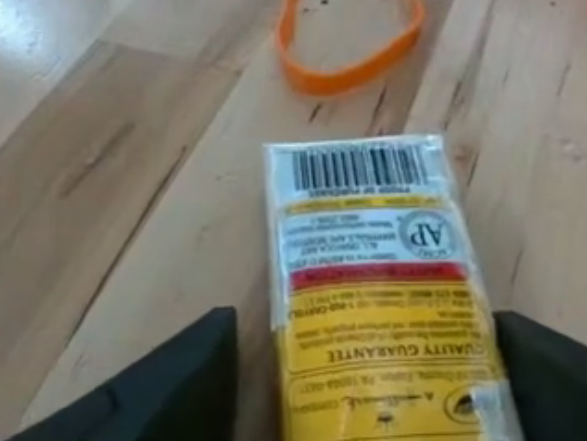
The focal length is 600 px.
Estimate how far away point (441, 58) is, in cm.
15.5
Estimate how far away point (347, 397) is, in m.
0.091
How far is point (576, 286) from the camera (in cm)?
11.8
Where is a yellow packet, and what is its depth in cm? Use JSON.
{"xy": [380, 349], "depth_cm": 9.5}
